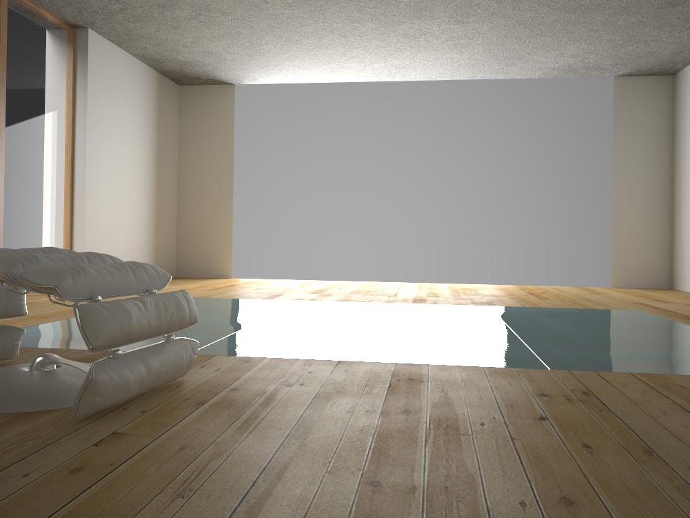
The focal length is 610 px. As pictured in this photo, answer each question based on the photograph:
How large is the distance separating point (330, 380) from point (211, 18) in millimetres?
4309

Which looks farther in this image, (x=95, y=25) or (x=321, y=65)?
(x=321, y=65)

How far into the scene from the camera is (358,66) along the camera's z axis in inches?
267

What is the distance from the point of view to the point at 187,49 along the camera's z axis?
626 cm

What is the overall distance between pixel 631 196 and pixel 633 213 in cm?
19

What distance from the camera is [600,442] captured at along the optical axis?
1.48m

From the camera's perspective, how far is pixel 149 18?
5413mm

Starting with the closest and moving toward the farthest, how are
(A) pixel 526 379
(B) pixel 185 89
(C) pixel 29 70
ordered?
(A) pixel 526 379
(C) pixel 29 70
(B) pixel 185 89

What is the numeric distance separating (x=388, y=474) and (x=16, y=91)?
494 centimetres

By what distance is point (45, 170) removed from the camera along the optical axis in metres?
5.35

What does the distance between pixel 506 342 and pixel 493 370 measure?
0.70 m

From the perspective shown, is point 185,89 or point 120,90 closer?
point 120,90

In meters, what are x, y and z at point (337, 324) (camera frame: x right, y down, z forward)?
(-0.04, 0.37, 3.51)

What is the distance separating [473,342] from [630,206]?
197 inches

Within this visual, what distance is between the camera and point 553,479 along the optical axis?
4.08 ft

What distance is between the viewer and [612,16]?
5179 millimetres

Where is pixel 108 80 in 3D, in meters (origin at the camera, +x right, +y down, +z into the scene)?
(-2.36, -1.78, 6.05)

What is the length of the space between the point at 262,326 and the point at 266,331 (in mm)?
185

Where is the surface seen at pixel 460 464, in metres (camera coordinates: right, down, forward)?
(0.24, 0.44, 1.31)

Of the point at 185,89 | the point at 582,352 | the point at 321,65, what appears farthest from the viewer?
the point at 185,89

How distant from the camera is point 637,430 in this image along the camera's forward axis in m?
1.58

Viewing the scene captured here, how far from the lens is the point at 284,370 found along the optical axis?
225 centimetres

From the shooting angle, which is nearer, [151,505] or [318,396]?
[151,505]
